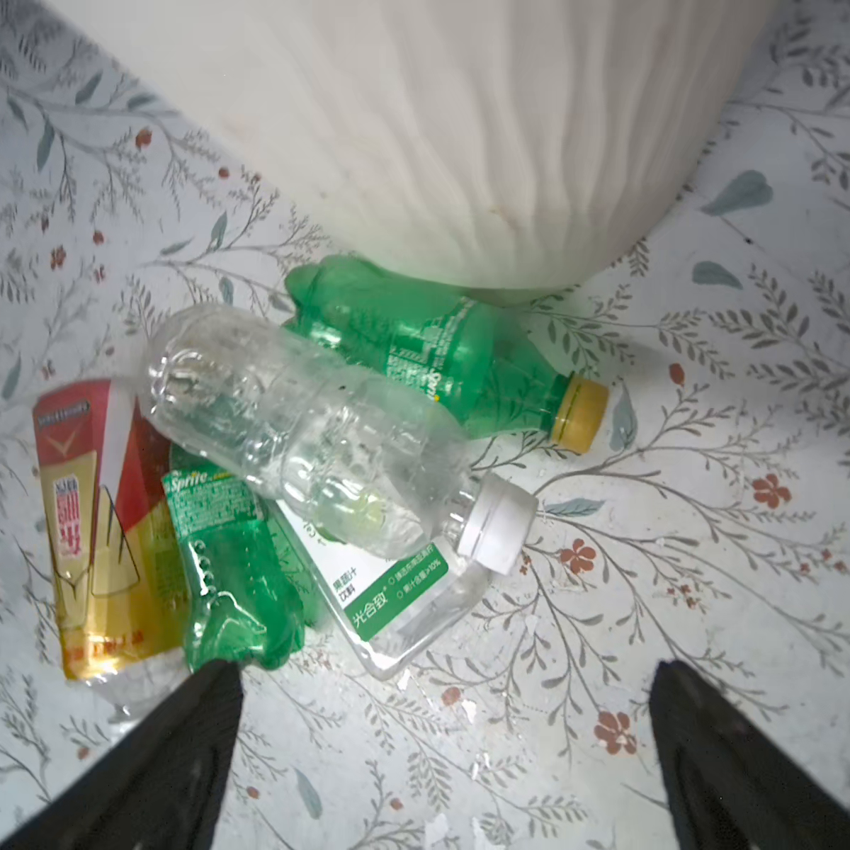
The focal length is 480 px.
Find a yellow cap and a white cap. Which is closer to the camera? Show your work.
Yellow cap: at (581, 414), depth ≈ 19.8 cm
White cap: at (499, 523), depth ≈ 16.8 cm
Comparison: 16.8 < 19.8
Answer: white cap
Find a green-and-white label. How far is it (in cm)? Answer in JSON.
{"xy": [402, 596], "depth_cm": 21.4}
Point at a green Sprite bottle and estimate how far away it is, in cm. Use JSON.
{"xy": [232, 574], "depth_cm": 22.4}
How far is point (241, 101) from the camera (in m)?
0.109
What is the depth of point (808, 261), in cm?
22.1
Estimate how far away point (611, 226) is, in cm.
19.5
